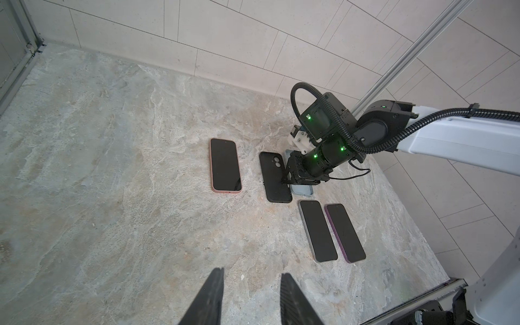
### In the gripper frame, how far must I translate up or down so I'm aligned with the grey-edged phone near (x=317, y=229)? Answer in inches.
down by 9.6

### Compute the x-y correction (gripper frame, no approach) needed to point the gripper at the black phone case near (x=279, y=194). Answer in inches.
right by 3.1, down by 6.9

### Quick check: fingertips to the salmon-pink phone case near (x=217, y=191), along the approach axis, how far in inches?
11.7

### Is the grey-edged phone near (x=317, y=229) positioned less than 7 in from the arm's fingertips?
no

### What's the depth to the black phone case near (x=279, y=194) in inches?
18.9

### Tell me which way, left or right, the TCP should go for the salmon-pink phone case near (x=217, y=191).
left

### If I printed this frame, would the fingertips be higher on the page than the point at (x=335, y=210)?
no

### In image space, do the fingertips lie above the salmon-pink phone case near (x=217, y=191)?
no

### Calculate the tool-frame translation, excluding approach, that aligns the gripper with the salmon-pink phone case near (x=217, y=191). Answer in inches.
left by 2.8, down by 5.3

